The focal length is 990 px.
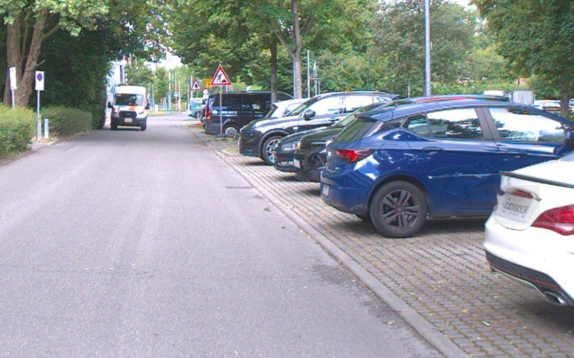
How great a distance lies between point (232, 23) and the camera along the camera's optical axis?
34.2 meters

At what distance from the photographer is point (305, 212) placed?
14206mm

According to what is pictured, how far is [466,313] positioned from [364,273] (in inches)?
68.9

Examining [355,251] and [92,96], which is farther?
[92,96]

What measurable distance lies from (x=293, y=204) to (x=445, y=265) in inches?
236

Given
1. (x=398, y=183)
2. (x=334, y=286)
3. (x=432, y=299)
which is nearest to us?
(x=432, y=299)

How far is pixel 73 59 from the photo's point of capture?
48.2 metres

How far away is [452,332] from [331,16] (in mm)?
29403

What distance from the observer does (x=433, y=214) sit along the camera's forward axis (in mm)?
11512

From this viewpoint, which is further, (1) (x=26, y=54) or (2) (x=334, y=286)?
(1) (x=26, y=54)

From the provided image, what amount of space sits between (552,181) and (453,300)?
1.67 meters

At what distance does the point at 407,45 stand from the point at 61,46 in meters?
17.6

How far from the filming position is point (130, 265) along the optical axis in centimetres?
947

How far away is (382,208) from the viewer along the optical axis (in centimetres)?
1134

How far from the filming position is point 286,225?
42.4ft

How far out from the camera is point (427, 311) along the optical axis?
7.70 metres

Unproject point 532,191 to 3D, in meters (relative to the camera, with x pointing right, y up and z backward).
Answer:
(1.62, -0.07, -6.82)

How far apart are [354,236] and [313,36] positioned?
23.3m

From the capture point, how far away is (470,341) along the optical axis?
6.62 metres

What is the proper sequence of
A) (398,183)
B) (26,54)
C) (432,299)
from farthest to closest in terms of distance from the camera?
(26,54) > (398,183) > (432,299)

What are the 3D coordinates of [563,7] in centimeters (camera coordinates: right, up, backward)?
(759, 453, -2789)

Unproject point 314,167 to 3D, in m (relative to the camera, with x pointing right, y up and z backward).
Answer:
(0.44, 0.18, -16.48)

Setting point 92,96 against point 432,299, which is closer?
point 432,299
